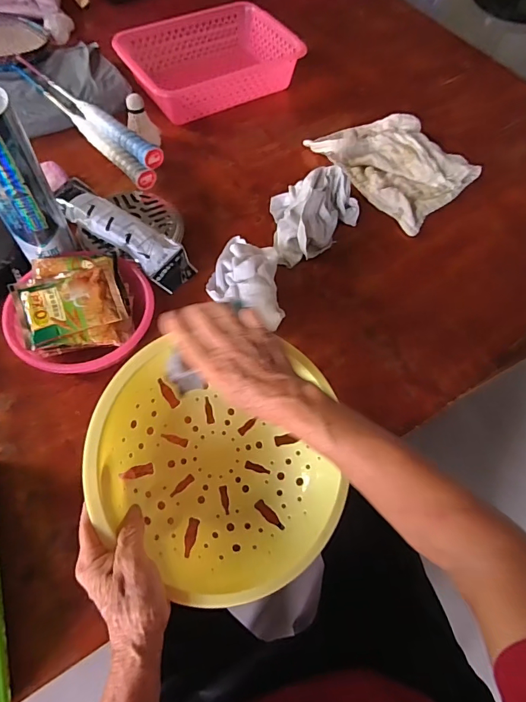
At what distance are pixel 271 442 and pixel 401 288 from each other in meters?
0.300

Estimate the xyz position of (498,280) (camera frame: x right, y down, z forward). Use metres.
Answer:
(0.344, -0.103, 0.613)

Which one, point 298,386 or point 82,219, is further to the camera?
point 82,219

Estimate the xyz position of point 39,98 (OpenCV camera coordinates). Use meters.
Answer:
(-0.381, -0.431, 0.716)

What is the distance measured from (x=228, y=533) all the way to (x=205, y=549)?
2.9 centimetres

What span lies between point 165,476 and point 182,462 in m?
0.022

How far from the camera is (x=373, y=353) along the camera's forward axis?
55.9 centimetres

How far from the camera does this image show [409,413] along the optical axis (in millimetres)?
513

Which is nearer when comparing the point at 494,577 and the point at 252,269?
the point at 494,577

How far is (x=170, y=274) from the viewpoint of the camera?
1.750ft

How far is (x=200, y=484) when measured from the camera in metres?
0.448

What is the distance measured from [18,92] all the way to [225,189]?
418mm

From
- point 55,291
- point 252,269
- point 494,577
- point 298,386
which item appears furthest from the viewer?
point 252,269

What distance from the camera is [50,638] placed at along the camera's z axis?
39.1cm

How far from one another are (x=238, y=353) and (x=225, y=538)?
0.654 feet

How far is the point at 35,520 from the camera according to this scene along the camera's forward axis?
43.7 centimetres

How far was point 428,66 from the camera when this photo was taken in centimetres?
88.7

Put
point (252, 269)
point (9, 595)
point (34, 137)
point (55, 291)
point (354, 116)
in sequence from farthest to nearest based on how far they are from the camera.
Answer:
point (354, 116), point (34, 137), point (252, 269), point (55, 291), point (9, 595)

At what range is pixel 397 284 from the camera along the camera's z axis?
0.611m

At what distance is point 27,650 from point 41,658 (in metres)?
0.015

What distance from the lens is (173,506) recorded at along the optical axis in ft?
1.420

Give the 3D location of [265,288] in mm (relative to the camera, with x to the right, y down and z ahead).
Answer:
(3, -81, 547)

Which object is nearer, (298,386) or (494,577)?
(494,577)
